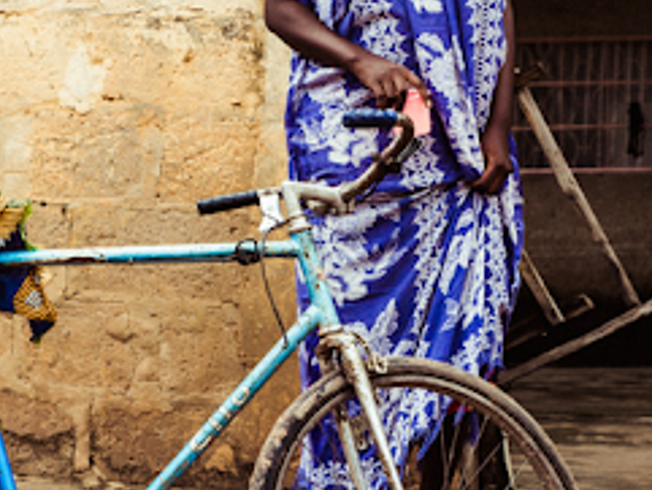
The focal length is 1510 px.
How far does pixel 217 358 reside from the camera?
4.16 metres

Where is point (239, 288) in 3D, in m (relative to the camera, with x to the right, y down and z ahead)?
(-0.24, 0.12, 4.16)

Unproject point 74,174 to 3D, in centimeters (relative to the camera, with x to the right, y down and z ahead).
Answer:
(-71, -20, 420)

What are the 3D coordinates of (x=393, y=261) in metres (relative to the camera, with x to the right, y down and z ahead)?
(0.15, 0.04, 3.31)

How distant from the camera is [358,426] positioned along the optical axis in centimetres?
268

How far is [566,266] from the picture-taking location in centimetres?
974

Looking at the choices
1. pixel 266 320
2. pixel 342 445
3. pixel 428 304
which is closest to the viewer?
pixel 342 445

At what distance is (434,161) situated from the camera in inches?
130

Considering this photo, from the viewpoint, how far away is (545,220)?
9.83 metres

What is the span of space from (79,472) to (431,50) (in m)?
1.69

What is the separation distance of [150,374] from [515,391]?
3.92 metres

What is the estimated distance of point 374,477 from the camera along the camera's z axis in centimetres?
285

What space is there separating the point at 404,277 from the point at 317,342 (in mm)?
633

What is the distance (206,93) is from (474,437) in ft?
5.17

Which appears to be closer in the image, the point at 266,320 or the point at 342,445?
the point at 342,445

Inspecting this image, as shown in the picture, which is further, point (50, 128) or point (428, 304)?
point (50, 128)

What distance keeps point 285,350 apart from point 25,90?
5.95ft

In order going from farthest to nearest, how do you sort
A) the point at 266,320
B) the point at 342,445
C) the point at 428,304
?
the point at 266,320 > the point at 428,304 > the point at 342,445

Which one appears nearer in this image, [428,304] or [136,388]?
[428,304]

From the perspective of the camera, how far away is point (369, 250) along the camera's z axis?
10.9 feet

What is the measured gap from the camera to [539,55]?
9770 mm

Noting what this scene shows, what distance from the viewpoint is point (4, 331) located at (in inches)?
166

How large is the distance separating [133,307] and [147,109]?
0.55 meters
